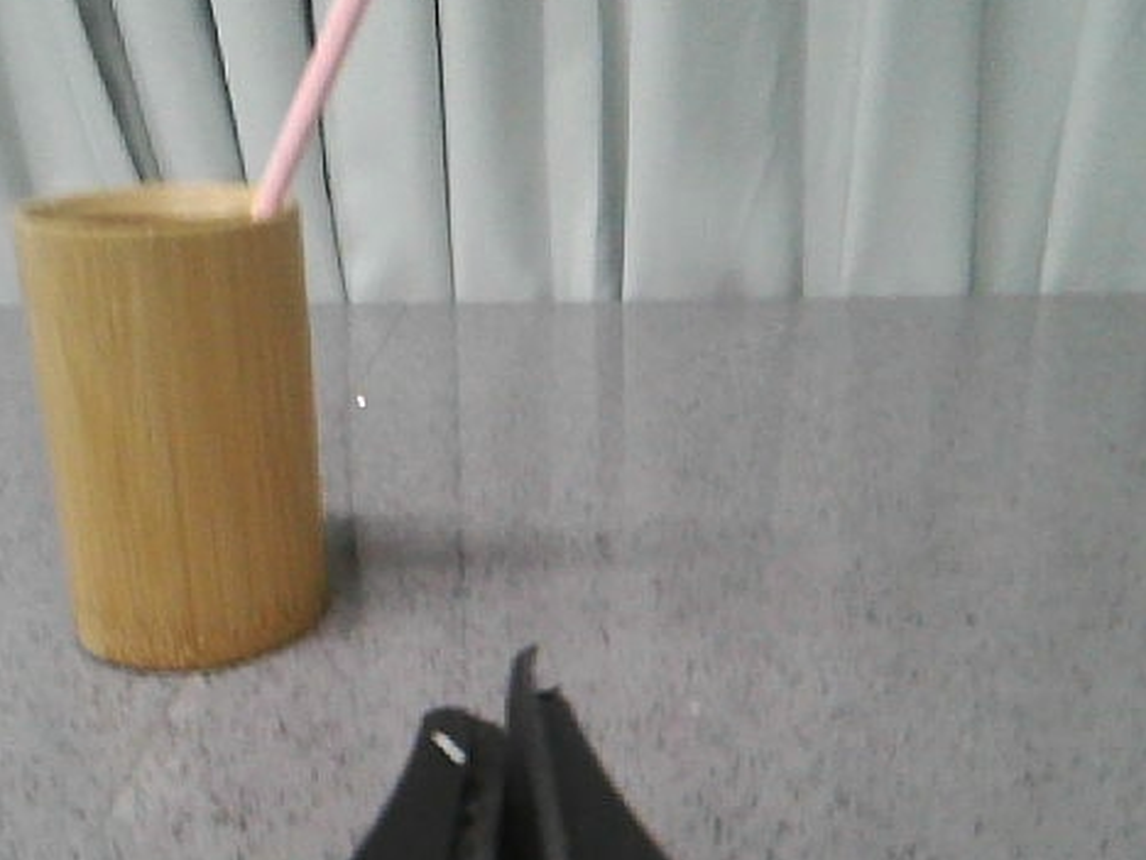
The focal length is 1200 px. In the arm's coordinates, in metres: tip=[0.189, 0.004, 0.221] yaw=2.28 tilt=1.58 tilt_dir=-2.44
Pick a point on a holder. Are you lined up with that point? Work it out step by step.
Holder: at (175, 427)
Spot straight below the gripper: below the image
Error right in the image ≈ -0.089 m
Error up in the image ≈ 0.217 m
Image right, in the arm's axes = (cos(yaw), sin(yaw)) = (cos(2.28), sin(2.28)) = (-0.651, 0.759)
Image up, in the arm's axes = (-sin(yaw), cos(yaw)) = (-0.759, -0.651)
Move = error right × image right + error up × image up = -0.089 × (-0.651, 0.759) + 0.217 × (-0.759, -0.651) = (-0.107, -0.209) m
Target = tip + move = (0.189, 0.004) + (-0.107, -0.209) = (0.082, -0.205) m
Distance to move = √((-0.107)² + (-0.209)²) = 0.235 m
Lined up (within 0.02 m)? 0.235 ≥ 0.02, so no
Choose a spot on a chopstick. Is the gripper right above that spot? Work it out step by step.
Chopstick: at (324, 52)
Spot straight below the gripper: below the image
Error right in the image ≈ -0.040 m
Error up in the image ≈ 0.241 m
Image right, in the arm's axes = (cos(yaw), sin(yaw)) = (cos(2.28), sin(2.28)) = (-0.651, 0.759)
Image up, in the arm's axes = (-sin(yaw), cos(yaw)) = (-0.759, -0.651)
Move = error right × image right + error up × image up = -0.040 × (-0.651, 0.759) + 0.241 × (-0.759, -0.651) = (-0.157, -0.187) m
Target = tip + move = (0.189, 0.004) + (-0.157, -0.187) = (0.032, -0.183) m
Distance to move = √((-0.157)² + (-0.187)²) = 0.244 m
Lined up (within 0.02 m)? 0.244 ≥ 0.02, so no
